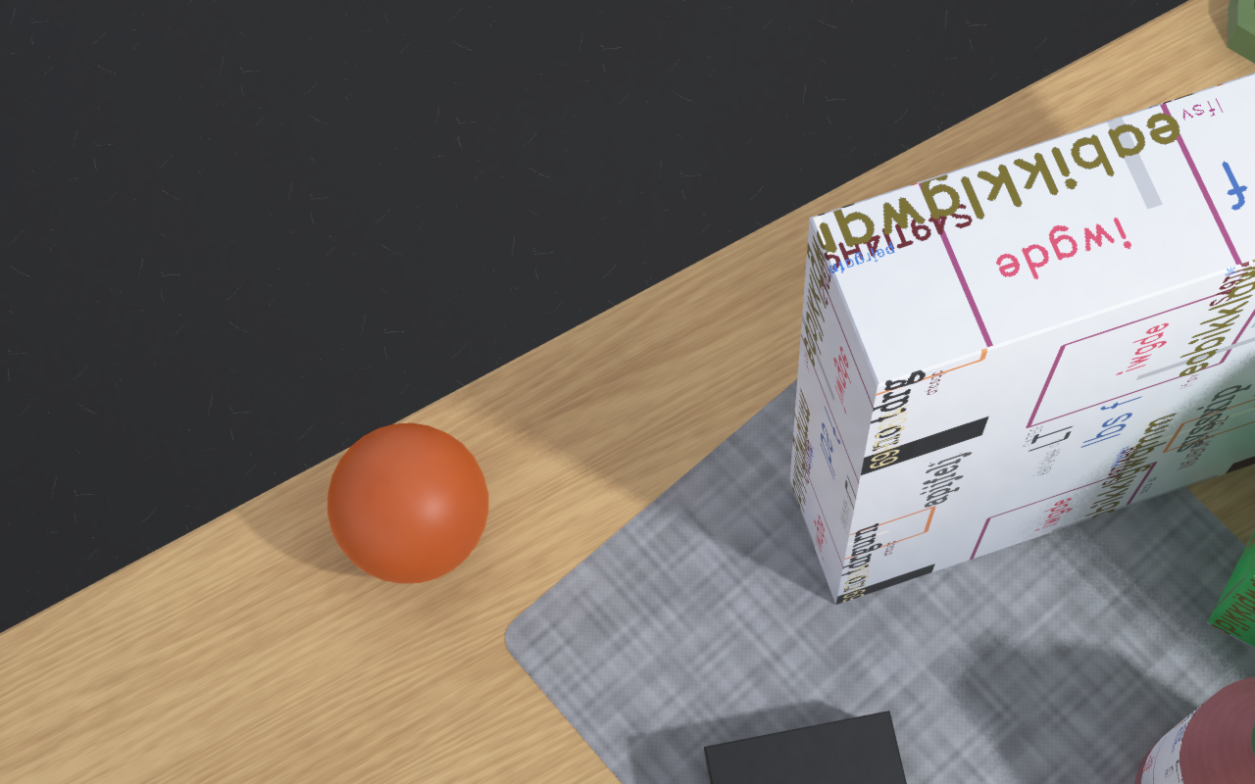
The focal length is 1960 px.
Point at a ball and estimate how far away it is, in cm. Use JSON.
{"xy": [408, 503], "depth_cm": 78.0}
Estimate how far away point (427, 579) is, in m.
0.81
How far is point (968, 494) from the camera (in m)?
0.72
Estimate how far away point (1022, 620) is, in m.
0.81
